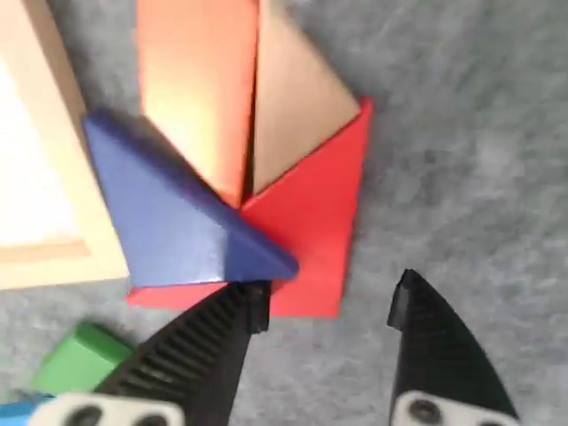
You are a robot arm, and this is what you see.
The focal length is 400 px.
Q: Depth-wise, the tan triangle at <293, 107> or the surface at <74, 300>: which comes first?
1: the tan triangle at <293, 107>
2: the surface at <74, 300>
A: 1
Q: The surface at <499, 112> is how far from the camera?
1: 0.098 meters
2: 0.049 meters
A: 1
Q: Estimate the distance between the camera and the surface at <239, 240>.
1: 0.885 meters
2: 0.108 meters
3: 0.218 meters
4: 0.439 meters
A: 2
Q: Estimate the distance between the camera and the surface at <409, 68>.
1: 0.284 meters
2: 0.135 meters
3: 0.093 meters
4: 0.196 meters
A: 3
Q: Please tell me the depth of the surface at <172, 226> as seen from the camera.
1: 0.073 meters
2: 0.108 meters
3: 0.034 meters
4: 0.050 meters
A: 2
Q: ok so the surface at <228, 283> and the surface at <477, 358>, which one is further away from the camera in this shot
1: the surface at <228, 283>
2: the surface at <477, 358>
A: 1
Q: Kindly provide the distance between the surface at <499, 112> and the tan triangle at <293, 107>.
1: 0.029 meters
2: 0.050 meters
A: 2
